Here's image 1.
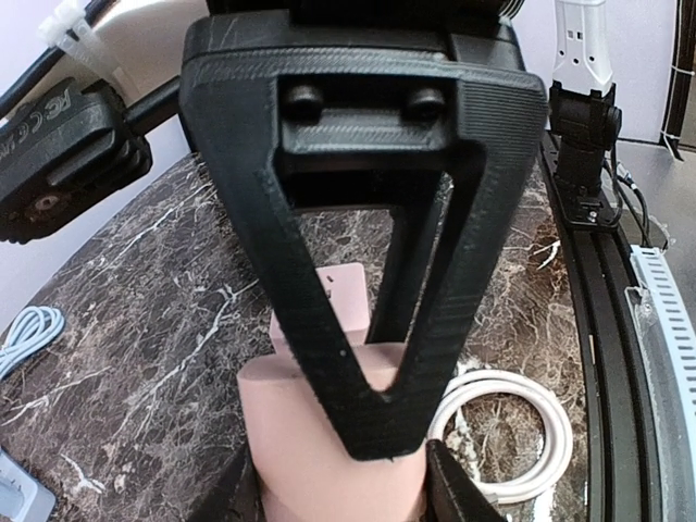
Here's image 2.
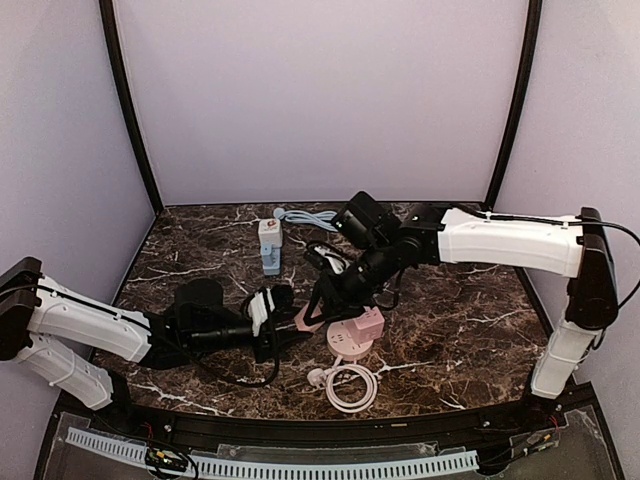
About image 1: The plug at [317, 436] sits 7.3 cm from the camera.
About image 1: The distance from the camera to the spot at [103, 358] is 33.3 cm.
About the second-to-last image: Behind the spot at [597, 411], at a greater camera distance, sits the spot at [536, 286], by 10.4 cm.
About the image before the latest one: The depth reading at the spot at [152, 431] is 26.2 cm.
